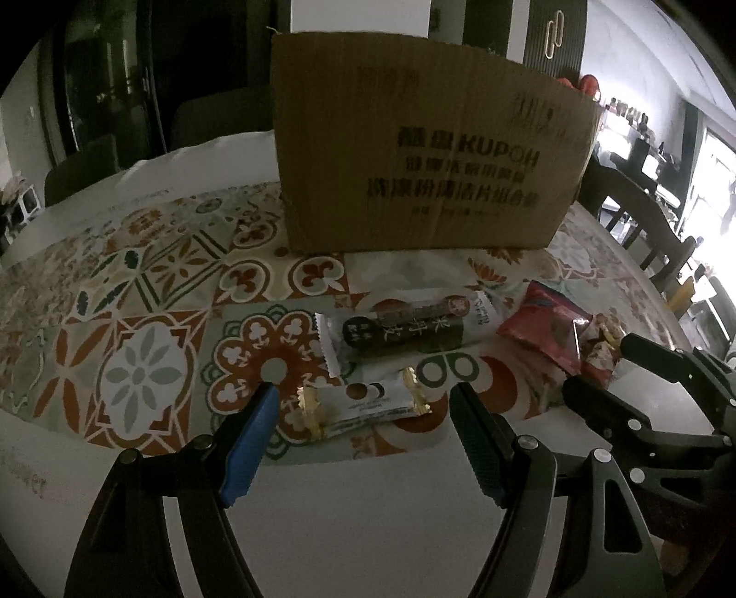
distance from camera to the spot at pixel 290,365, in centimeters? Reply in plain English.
14.2 cm, roughly.
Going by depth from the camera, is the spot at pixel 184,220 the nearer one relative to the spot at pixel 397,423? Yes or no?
No
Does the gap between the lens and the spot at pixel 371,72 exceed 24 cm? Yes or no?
No
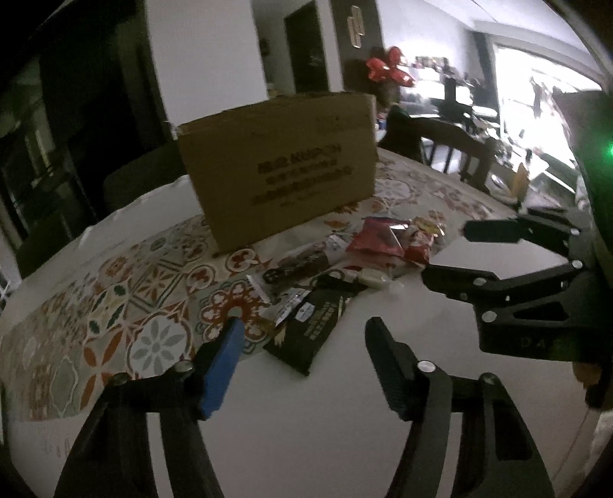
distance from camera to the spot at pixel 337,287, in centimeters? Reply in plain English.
20.5 cm, roughly.
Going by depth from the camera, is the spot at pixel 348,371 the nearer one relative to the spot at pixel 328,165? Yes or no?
Yes
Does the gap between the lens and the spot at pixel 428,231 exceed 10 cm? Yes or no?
Yes
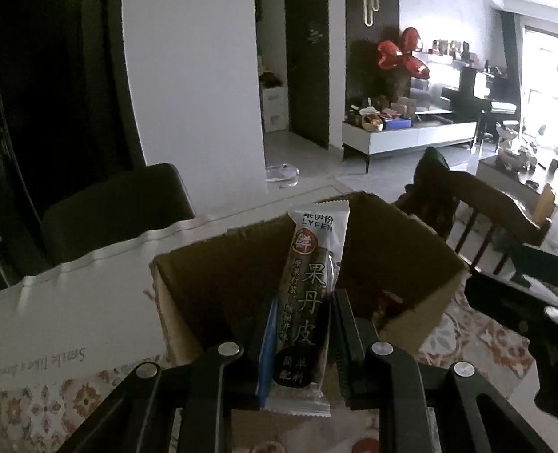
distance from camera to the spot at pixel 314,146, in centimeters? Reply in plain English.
293.8 cm, roughly.
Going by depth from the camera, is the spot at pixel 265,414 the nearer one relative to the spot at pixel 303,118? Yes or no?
Yes
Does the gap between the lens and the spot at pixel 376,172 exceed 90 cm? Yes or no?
Yes
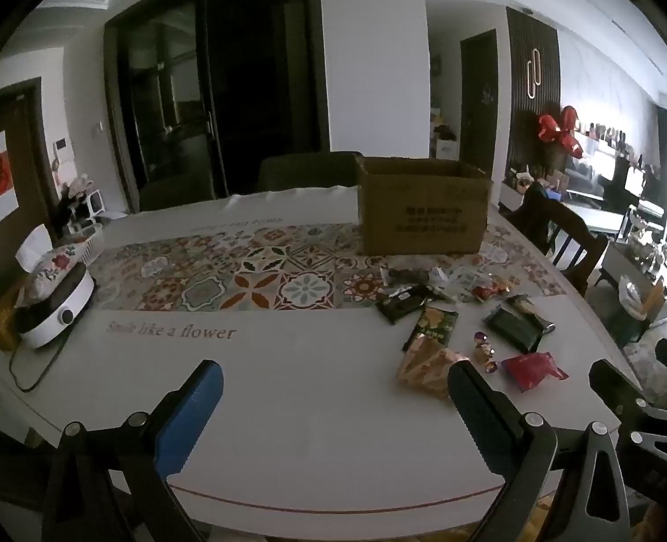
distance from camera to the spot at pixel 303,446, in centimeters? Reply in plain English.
21.8 cm, roughly.
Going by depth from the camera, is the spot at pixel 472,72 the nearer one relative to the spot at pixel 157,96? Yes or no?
No
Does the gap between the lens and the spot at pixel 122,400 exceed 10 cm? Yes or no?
Yes
